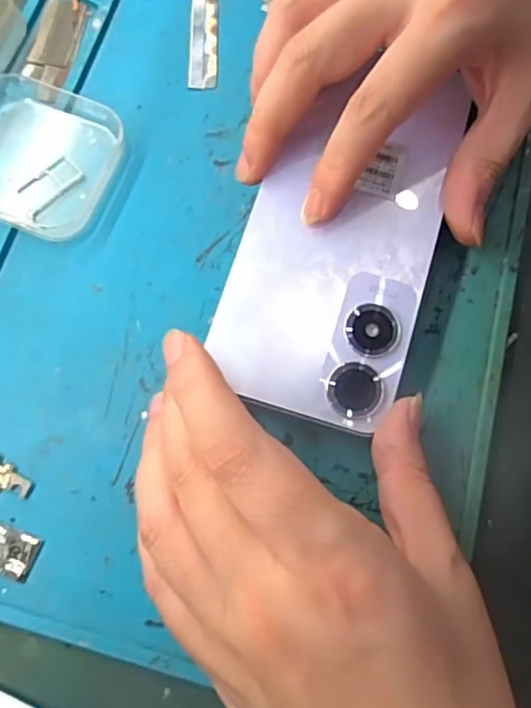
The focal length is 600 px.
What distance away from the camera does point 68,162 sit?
0.259 metres

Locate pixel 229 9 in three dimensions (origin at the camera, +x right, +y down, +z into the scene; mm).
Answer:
(-17, -166, 286)

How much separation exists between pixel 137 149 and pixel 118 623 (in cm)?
19.0

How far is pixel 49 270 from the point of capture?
250mm

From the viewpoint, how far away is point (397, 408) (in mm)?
214

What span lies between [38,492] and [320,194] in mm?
152

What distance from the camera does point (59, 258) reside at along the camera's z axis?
9.88 inches

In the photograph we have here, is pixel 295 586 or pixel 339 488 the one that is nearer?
pixel 295 586

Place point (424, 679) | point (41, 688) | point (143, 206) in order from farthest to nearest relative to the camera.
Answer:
point (143, 206), point (41, 688), point (424, 679)

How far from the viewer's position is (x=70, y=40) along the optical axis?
11.09 inches

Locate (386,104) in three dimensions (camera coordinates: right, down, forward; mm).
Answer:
(42, -86, 204)

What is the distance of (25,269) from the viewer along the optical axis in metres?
0.250

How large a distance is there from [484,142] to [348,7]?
0.070 metres

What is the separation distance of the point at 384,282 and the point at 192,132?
11.3 cm

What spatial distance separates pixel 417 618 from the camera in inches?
6.21

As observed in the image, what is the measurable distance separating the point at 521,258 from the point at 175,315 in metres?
0.144

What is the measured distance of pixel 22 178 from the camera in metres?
0.257

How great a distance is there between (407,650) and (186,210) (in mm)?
184

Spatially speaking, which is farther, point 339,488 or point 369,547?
point 339,488

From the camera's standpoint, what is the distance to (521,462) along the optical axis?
226 millimetres

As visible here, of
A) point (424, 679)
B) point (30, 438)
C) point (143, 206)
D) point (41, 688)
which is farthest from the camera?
point (143, 206)

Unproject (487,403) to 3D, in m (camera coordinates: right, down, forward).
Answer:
(0.084, 0.019, 0.228)

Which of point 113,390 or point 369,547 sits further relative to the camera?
point 113,390
